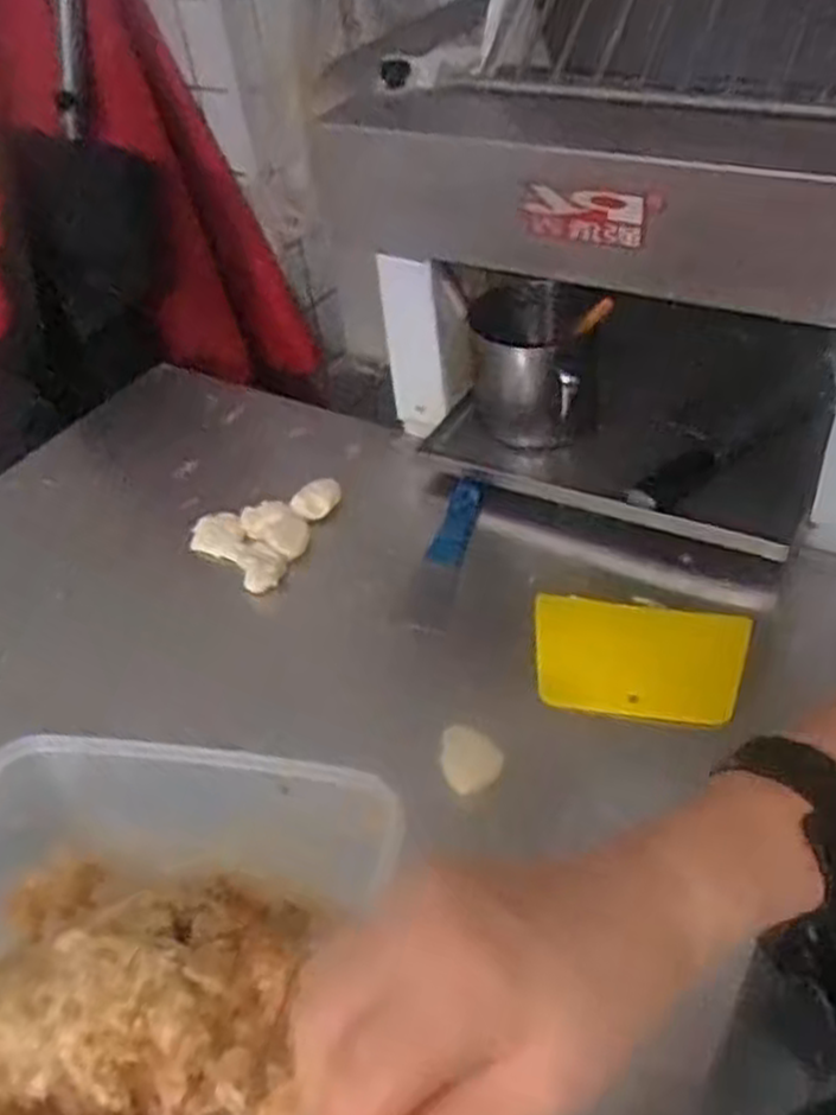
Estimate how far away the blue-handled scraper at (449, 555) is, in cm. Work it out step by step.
Edges: (469, 479), (420, 629)
Real span ≈ 14.0 cm
Span in the image = √((469 - 420)² + (629 - 479)²) = 158 px
Focal length ≈ 930 px
Depth = focal length · real span / span in the image = 930 · 14.0 / 158 = 82.4 cm
